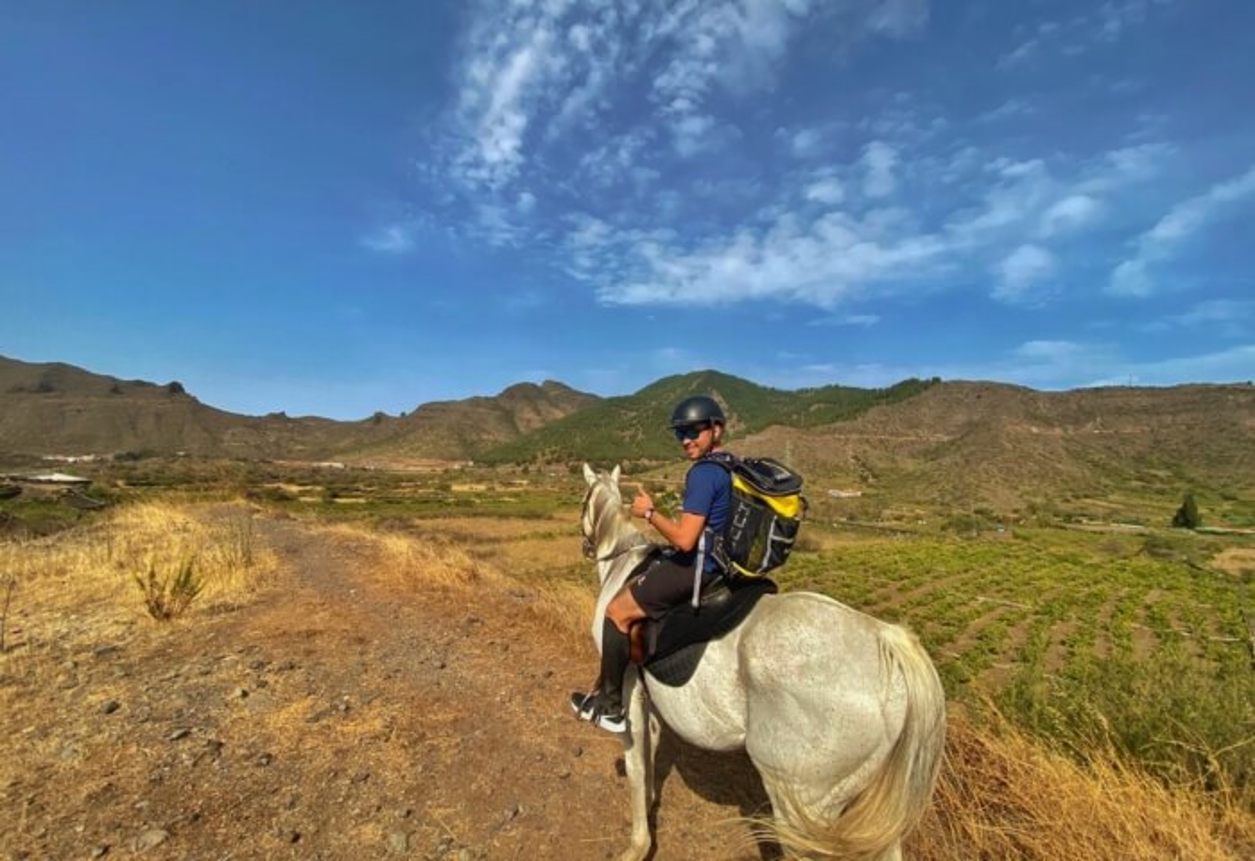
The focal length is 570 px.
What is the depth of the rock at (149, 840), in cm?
332.0
